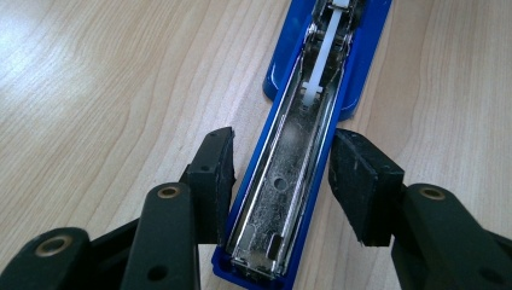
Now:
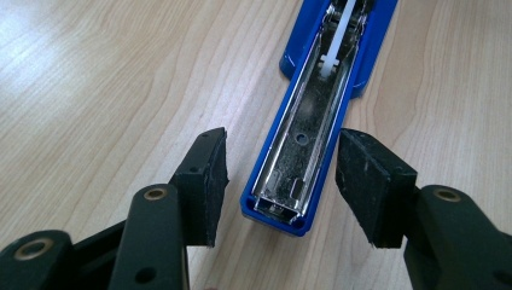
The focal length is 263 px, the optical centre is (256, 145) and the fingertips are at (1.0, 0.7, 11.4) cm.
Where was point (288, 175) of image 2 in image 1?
[264, 230]
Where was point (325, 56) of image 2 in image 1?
[307, 82]
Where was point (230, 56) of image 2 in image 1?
[210, 79]
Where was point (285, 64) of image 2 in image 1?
[268, 86]
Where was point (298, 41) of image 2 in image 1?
[282, 60]
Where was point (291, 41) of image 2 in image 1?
[274, 60]
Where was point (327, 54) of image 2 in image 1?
[310, 81]
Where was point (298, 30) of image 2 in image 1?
[282, 48]
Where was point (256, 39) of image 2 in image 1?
[238, 58]
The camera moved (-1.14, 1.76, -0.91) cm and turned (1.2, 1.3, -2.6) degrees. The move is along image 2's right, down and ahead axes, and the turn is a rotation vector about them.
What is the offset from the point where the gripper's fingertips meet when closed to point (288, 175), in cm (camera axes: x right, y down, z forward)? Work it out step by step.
Match in image 1: (264, 230)
Lens distortion: small
Corrected for the turn = (264, 230) rotated by (-1.2, -1.3, 2.6) degrees = (254, 236)
Parallax in y = 236 - 175 = 61 px
Pixels from centre = 236 - 145 = 91 px
Depth = (focal length × move down - pixels from centre × move ahead) / parallax = (263 × 1.76 - 91 × (-0.91)) / 61 = (462.88 - (-82.81)) / 61 = 545.69 / 61 = 8.9 cm
Right of the camera = (x - centre x) × depth / focal length = (288 - 256) × 8.9 / 263 = 1.1 cm
Down from the camera = (y - centre y) × depth / focal length = (175 - 145) × 8.9 / 263 = 1.0 cm
From the fingertips = (right, down, depth) - fingertips = (1.1, 1.0, 8.9) - (1.0, 0.7, 11.4) = (0.1, 0.3, -2.5) cm
Would closing now pinch that exact spot? yes
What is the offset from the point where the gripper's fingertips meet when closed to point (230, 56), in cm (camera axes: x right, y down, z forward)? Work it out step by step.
Match in image 1: (210, 79)
Lens distortion: small
Corrected for the turn = (210, 79) rotated by (-1.2, -1.3, 2.6) degrees = (207, 82)
Parallax in y = 82 - 56 = 26 px
Pixels from centre = 82 - 145 = -63 px
Depth = (focal length × move down - pixels from centre × move ahead) / parallax = (263 × 1.76 - (-63) × (-0.91)) / 26 = (462.88 - 57.33) / 26 = 405.55 / 26 = 15.6 cm
Right of the camera = (x - centre x) × depth / focal length = (230 - 256) × 15.6 / 263 = -1.5 cm
Down from the camera = (y - centre y) × depth / focal length = (56 - 145) × 15.6 / 263 = -5.3 cm
From the fingertips = (right, down, depth) - fingertips = (-1.5, -5.3, 15.6) - (1.0, 0.7, 11.4) = (-2.5, -6.0, 4.2) cm
Would closing now pinch that exact spot? no
